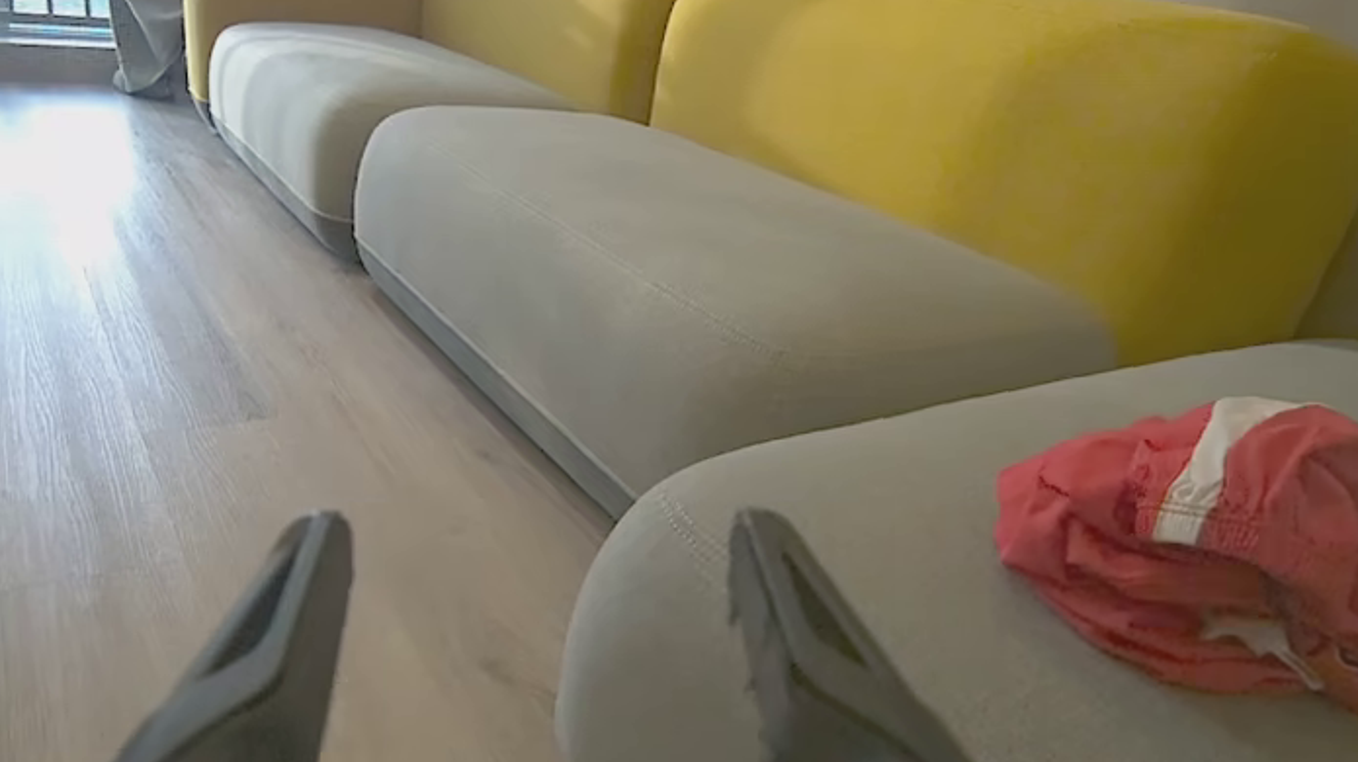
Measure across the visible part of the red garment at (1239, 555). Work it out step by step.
Real size ≈ 13.8 cm
Opposite edges: (1216, 690), (1267, 401)
Size in the image = sqrt((1267 - 1216)^2 + (690 - 401)^2) = 293 px
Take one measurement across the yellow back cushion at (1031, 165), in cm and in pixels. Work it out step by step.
Real size ≈ 114.9 cm
Opposite edges: (656, 108), (1353, 214)
Size in the image = sqrt((1353 - 656)^2 + (214 - 108)^2) = 705 px
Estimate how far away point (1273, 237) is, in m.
1.09
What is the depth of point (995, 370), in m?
1.01
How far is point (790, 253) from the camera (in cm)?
108.3
